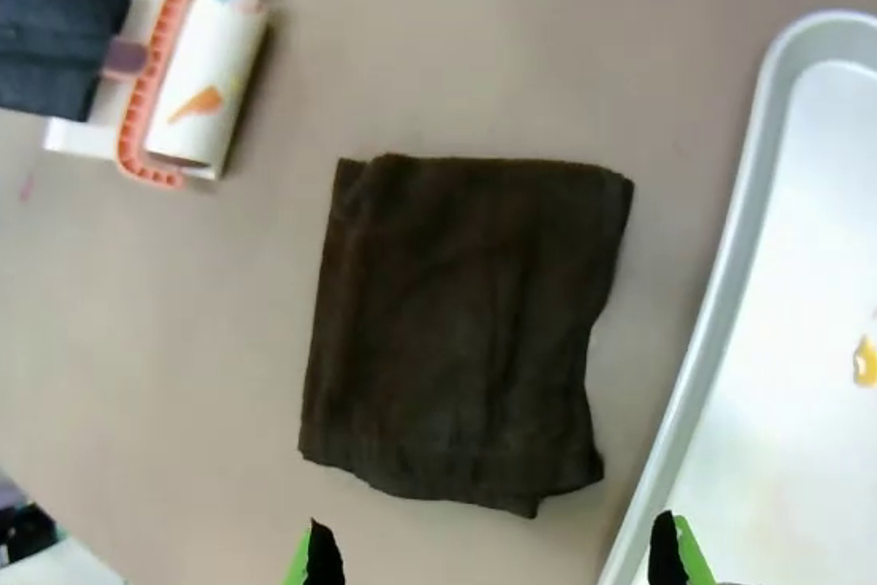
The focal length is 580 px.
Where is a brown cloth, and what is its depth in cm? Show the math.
Location: (466, 271)
Opposite edges: (446, 497), (482, 159)
Span in the image = √((482 - 446)² + (497 - 159)²) = 340 px
True span ≈ 16.4 cm
Distance from the camera = focal length × true span / span in the image = 580 × 16.4 / 340 = 28.0 cm
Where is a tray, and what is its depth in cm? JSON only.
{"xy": [826, 493], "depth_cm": 22.8}
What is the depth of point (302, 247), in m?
0.310
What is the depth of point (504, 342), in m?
0.262
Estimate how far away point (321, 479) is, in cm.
31.9
